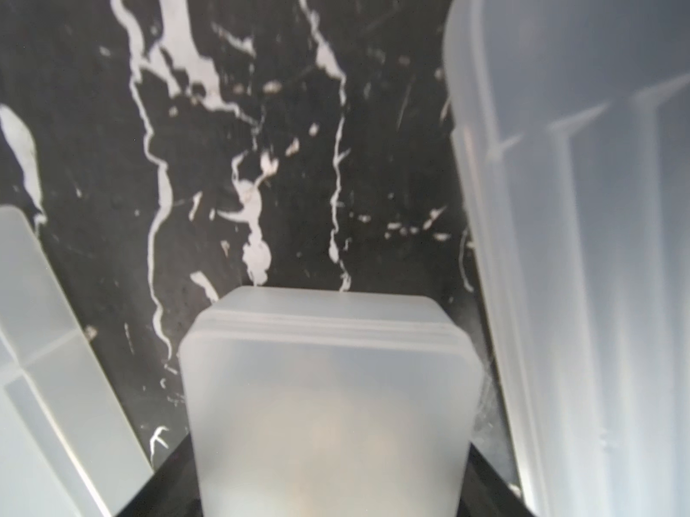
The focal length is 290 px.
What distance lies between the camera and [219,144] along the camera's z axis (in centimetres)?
7.6

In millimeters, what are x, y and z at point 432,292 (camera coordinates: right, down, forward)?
(24, 9, 84)

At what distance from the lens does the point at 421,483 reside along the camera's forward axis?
0.062 metres

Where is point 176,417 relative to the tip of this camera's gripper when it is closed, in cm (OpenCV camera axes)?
(-5.5, 0.2, 0.5)

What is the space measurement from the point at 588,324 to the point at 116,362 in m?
0.147

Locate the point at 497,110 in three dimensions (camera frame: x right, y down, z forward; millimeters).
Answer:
(36, -33, 71)

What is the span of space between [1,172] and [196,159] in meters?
0.062

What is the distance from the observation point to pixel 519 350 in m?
0.087

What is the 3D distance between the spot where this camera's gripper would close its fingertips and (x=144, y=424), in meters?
0.069

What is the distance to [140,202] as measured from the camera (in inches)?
3.19

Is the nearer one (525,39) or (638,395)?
(525,39)

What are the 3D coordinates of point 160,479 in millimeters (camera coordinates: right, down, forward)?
(-38, 43, 58)

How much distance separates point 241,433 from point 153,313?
0.053 metres

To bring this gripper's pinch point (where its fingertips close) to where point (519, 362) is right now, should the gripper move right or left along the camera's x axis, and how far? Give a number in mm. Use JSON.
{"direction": "right", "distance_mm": 56}

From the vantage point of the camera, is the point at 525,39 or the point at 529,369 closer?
the point at 525,39

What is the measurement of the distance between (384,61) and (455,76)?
0.017 m

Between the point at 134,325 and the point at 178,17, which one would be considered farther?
the point at 134,325

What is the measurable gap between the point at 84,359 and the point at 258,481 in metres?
0.074

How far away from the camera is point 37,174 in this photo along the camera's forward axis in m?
0.080

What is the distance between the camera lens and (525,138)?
7.2 centimetres

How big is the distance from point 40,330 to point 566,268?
15.0cm

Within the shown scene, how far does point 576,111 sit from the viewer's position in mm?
70

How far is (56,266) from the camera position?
8.7 centimetres

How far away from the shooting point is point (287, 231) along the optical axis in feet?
0.267
